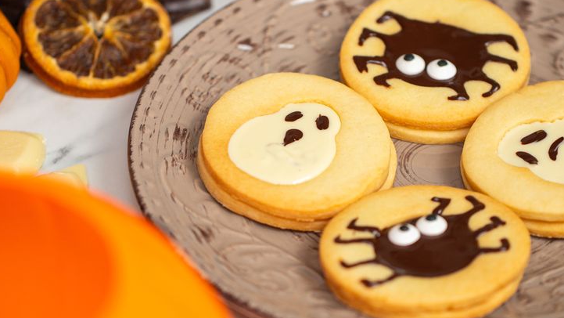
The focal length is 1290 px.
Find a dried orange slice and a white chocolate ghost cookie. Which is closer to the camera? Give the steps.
Dried orange slice: at (95, 37), depth ~ 51.6 cm
White chocolate ghost cookie: at (292, 149), depth ~ 45.0 cm
Compare the depths: 45.0 < 51.6
Closer to the camera: white chocolate ghost cookie
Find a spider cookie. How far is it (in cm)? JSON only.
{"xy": [424, 254], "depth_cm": 41.5}
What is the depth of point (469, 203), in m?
0.432
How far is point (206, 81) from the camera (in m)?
0.500
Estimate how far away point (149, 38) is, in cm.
51.8
